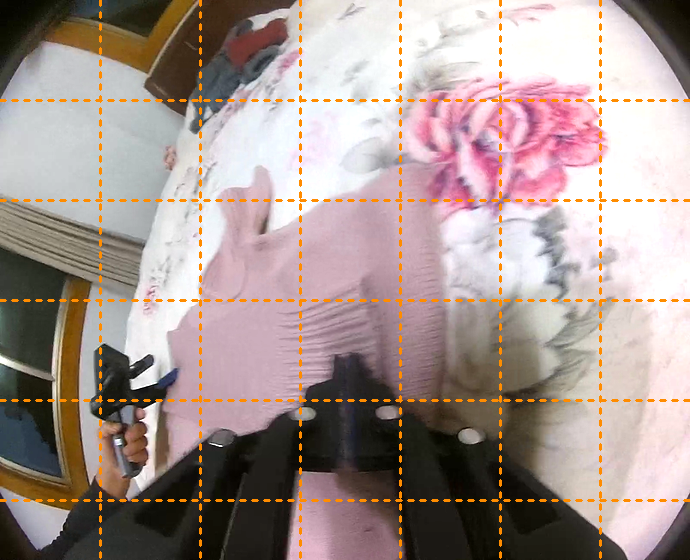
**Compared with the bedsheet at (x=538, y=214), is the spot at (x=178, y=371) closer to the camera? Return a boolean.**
false

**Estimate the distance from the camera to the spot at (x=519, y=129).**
8.5 cm

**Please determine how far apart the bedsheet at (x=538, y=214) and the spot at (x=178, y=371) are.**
46.3 cm

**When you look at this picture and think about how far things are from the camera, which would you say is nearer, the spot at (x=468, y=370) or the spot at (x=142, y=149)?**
the spot at (x=468, y=370)

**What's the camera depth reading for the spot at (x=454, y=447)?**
6.8 cm

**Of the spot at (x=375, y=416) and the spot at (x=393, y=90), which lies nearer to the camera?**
the spot at (x=375, y=416)

